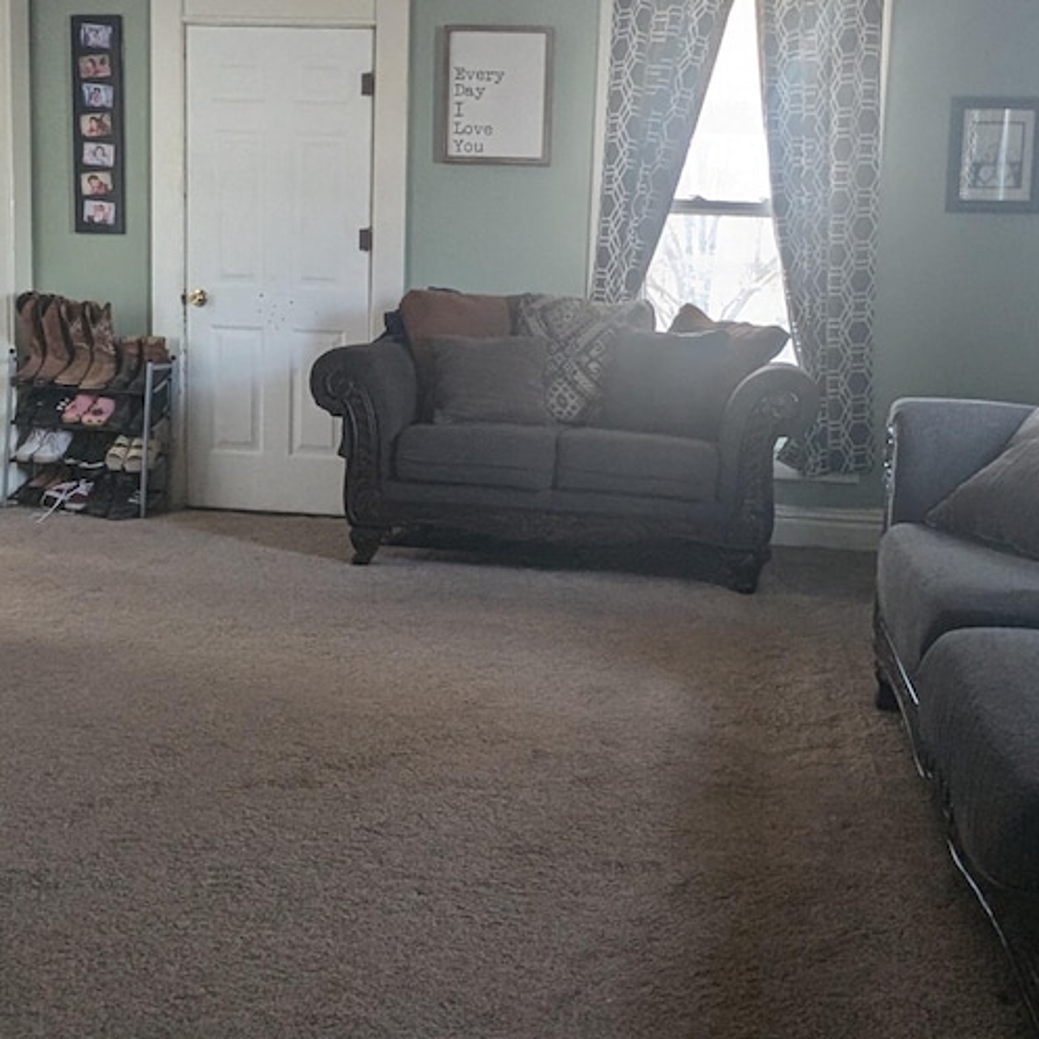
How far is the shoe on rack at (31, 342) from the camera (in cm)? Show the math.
Edges: (29, 290), (30, 384)
True span ≈ 37.9 cm
Apparent span = sqrt((30 - 29)^2 + (384 - 290)^2) = 94 px
Focal length ≈ 1160 px
Distance from the camera = focal length * true span / apparent span = 1160 * 37.9 / 94 = 467.7 cm
